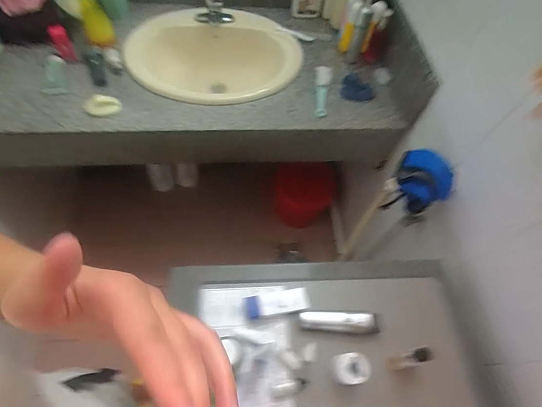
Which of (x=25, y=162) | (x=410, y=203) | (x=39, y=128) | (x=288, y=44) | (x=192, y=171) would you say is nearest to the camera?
(x=410, y=203)

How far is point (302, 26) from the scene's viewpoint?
115.1cm

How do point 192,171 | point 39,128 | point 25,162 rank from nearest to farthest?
point 39,128
point 25,162
point 192,171

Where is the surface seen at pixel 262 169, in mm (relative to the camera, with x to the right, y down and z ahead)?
(-39, -160, 1517)

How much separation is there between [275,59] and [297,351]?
995 millimetres

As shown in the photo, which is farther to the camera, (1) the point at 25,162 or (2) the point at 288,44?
(2) the point at 288,44

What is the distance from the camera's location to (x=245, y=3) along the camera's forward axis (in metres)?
1.16

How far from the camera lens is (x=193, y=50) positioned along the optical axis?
45.06 inches

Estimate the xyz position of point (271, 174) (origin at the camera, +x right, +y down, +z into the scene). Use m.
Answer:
(0.002, -0.138, 1.532)

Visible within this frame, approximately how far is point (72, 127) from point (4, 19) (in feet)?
1.44

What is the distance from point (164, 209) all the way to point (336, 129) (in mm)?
1037

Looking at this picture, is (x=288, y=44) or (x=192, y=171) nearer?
(x=288, y=44)

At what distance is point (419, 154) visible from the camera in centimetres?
69.3

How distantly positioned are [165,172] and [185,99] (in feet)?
2.27

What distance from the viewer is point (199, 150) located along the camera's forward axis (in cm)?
94.2

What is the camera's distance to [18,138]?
0.83 m

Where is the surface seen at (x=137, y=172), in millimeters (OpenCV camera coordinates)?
(-577, -134, 1392)

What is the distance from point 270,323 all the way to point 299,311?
56 mm

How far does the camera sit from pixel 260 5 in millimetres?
1147

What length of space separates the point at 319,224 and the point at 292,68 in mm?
851

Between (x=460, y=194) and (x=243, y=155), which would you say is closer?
(x=460, y=194)

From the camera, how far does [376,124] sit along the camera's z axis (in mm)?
914

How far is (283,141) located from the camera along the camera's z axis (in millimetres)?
935
